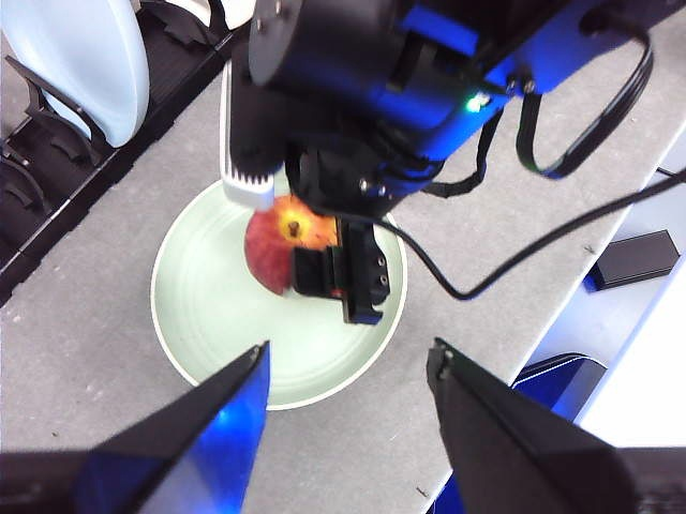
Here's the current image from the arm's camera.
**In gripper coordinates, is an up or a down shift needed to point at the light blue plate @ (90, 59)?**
Up

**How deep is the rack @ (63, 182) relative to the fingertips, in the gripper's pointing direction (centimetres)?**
About 33.0 cm

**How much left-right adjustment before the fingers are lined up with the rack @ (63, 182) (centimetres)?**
25.9 cm left

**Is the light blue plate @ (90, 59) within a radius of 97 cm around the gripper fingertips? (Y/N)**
Y

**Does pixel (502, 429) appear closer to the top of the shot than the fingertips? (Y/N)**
N

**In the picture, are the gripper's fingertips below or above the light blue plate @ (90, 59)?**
Below

